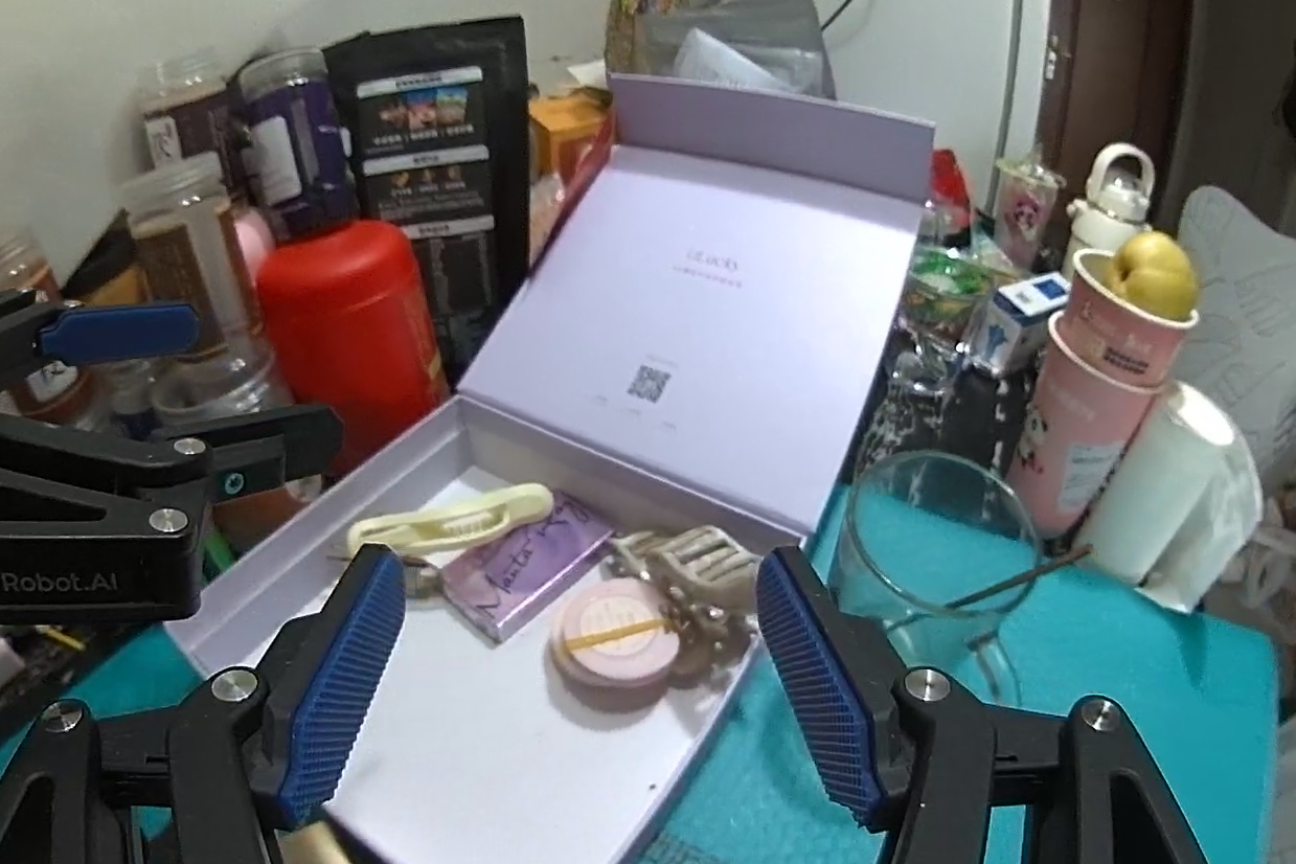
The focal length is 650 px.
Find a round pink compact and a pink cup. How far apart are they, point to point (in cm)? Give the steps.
Round pink compact: pixel (614, 637), depth ≈ 26.6 cm
Pink cup: pixel (1085, 415), depth ≈ 27.9 cm
Offset across the image ≈ 28.3 cm
Depth offset = 27.9 − 26.6 = 1.3 cm
Total distance = √(offset across the image² + depth offset²) = √(28.3² + 1.3²) = 28.3 cm
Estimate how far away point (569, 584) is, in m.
0.328
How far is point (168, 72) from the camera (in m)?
0.302
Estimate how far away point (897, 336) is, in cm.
51.0
